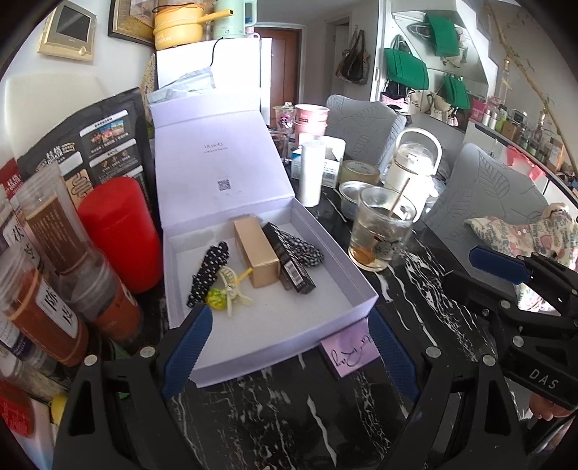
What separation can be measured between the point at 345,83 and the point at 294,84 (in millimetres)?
1534

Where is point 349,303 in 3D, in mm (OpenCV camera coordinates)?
(83, 79, 284)

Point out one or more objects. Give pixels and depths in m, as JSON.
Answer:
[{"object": "gold carton", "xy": [256, 253], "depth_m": 0.282}, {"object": "open white box", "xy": [357, 275], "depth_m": 0.257}, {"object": "pale hair clip", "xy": [231, 285], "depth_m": 0.273}, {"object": "black carton", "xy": [289, 260], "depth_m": 0.290}, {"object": "red canister", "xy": [119, 231], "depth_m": 0.206}, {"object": "purple card", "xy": [349, 349], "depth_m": 0.224}]

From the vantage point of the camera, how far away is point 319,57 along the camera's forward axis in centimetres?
229.1

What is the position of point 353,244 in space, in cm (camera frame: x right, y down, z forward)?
(9.9, -0.1, 32.4)

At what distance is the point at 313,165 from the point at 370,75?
1.877 metres

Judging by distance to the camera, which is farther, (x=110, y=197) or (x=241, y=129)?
(x=241, y=129)

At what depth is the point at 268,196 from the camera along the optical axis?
35.4 centimetres

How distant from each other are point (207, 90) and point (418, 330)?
2.222 feet

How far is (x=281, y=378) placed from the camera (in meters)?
0.212

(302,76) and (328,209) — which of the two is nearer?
(328,209)

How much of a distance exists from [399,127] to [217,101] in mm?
481

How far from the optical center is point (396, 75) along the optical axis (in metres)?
1.210

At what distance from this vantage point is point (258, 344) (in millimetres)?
239

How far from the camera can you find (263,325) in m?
0.257

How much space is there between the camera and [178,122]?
352 millimetres

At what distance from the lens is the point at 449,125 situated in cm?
147.4

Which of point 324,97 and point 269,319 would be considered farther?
point 324,97
